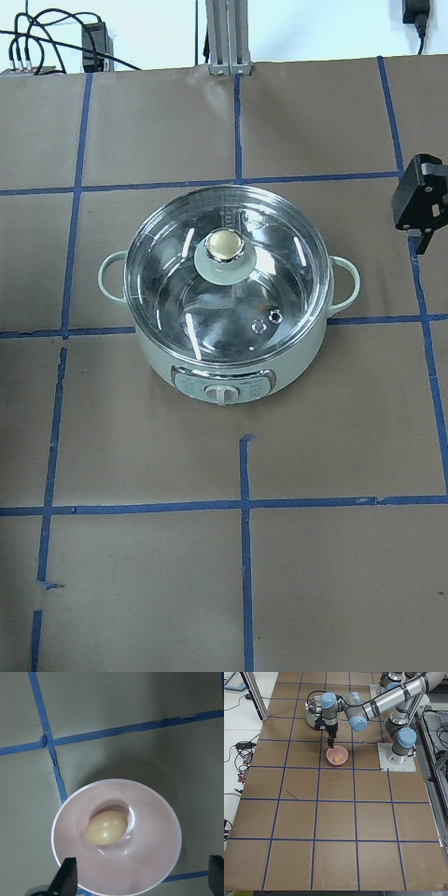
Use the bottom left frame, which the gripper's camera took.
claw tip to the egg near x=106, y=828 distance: 12.2cm
